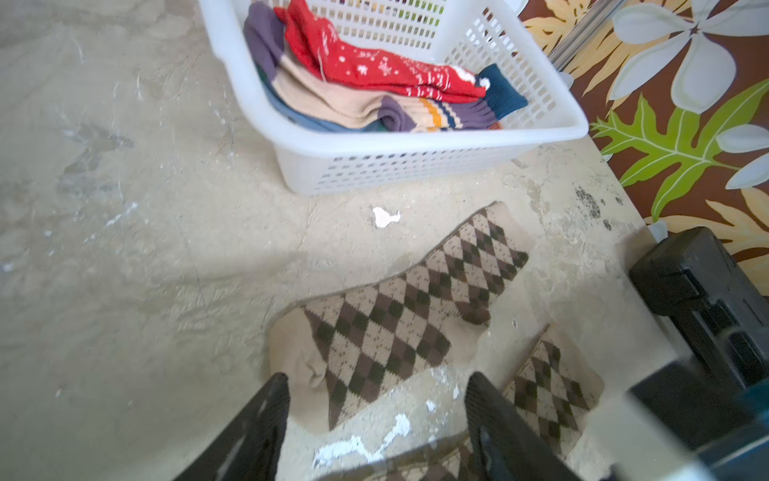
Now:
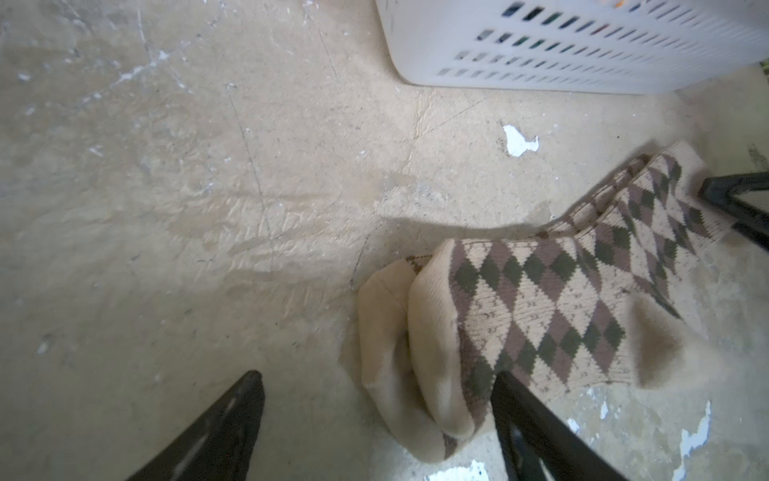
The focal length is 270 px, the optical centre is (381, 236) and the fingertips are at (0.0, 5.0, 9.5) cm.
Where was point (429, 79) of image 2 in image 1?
[311, 192]
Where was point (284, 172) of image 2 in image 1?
[215, 264]
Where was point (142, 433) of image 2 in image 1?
[121, 439]
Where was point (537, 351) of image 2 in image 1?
[385, 367]
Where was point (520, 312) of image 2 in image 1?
[368, 345]
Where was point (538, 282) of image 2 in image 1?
[381, 323]
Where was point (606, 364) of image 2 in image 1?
[437, 364]
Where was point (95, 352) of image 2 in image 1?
[91, 392]
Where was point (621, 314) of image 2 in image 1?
[446, 330]
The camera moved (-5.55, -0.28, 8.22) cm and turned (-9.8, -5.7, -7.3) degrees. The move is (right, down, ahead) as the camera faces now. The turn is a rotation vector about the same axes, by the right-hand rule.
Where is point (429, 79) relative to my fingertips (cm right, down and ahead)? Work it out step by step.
In image 1: (311, 192)
Lens distortion: small
With the camera's turn undone = (311, 192) rotated by (9.8, 5.7, 7.3) degrees = (346, 137)
Shift in x = 346 - 429 = -83 px
Pixels from centre = 346 - 381 = -35 px
Depth = (focal length * move right - pixels from centre * move ahead) / shift = (270 * (-5.55) - (-35) * 8.22) / (-83) = (-1498.5 - (-287.7)) / (-83) = -1210.8 / (-83) = 14.6 cm
Right of the camera ≈ 2.6 cm
Down from the camera ≈ -7.9 cm
Offset = (right, down, depth) - fingertips = (2.6, -7.9, 14.6) - (0.0, 5.0, 9.5) = (2.6, -12.9, 5.1) cm
Between the fingers? no
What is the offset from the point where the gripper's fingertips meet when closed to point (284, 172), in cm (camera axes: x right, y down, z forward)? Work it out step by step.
In image 1: (215, 264)
Lens distortion: small
With the camera's turn undone = (215, 264) rotated by (9.8, 5.7, 7.3) degrees = (250, 199)
Shift in x = 250 - 284 = -34 px
Pixels from centre = 250 - 381 = -131 px
Depth = (focal length * move right - pixels from centre * move ahead) / shift = (270 * (-5.55) - (-131) * 8.22) / (-34) = (-1498.5 - (-1076.82)) / (-34) = -421.68 / (-34) = 12.4 cm
Right of the camera ≈ -4.4 cm
Down from the camera ≈ -2.7 cm
Offset = (right, down, depth) - fingertips = (-4.4, -2.7, 12.4) - (0.0, 5.0, 9.5) = (-4.4, -7.7, 2.9) cm
Between the fingers? no
